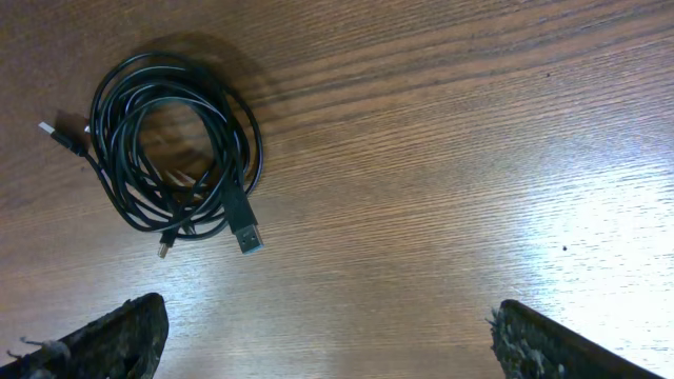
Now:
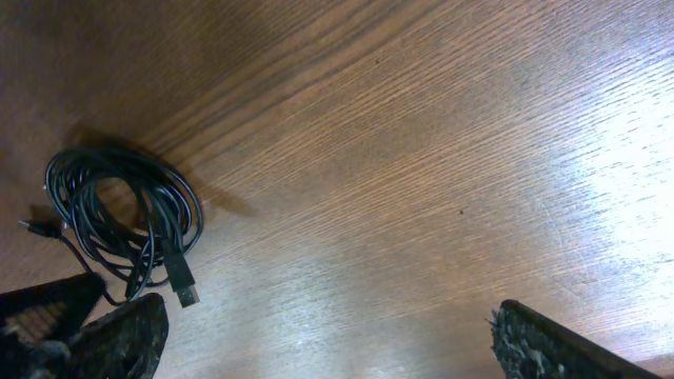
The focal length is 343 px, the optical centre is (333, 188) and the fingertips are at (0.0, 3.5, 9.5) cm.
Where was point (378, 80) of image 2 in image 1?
[540, 94]
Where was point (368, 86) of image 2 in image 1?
[525, 97]
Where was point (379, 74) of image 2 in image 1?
[544, 88]
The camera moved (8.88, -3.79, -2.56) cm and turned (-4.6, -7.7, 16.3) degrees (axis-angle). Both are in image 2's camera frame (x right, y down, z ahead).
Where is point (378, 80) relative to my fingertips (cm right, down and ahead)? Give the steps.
In image 1: (540, 94)
Lens distortion: small
Corrected for the turn = (540, 94) rotated by (4.6, 7.7, -16.3) degrees = (572, -16)
Shift in x = 572 − 378 = 194 px
Pixels from centre = 572 − 333 = 239 px
Depth = (focal length × move right − pixels from centre × move ahead) / shift = (343 × 8.88 − 239 × (-2.56)) / 194 = (3045.84 − (-611.84)) / 194 = 3657.68 / 194 = 18.9 cm
Right of the camera = (x − centre x) × depth / focal length = (378 − 333) × 18.9 / 343 = 2.5 cm
Down from the camera = (y − centre y) × depth / focal length = (80 − 188) × 18.9 / 343 = -6.0 cm
From the fingertips = (right, down, depth) − fingertips = (2.5, -6.0, 18.9) − (0.0, 3.5, 9.5) = (2.5, -9.5, 9.4) cm
Between the fingers? no
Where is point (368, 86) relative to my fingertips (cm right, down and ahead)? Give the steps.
In image 1: (525, 97)
Lens distortion: small
Corrected for the turn = (525, 97) rotated by (4.6, 7.7, -16.3) degrees = (555, -6)
Shift in x = 555 − 368 = 187 px
Pixels from centre = 555 − 333 = 222 px
Depth = (focal length × move right − pixels from centre × move ahead) / shift = (343 × 8.88 − 222 × (-2.56)) / 187 = (3045.84 − (-568.32)) / 187 = 3614.16 / 187 = 19.3 cm
Right of the camera = (x − centre x) × depth / focal length = (368 − 333) × 19.3 / 343 = 2.0 cm
Down from the camera = (y − centre y) × depth / focal length = (86 − 188) × 19.3 / 343 = -5.7 cm
From the fingertips = (right, down, depth) − fingertips = (2.0, -5.7, 19.3) − (0.0, 3.5, 9.5) = (2.0, -9.2, 9.8) cm
Between the fingers? no
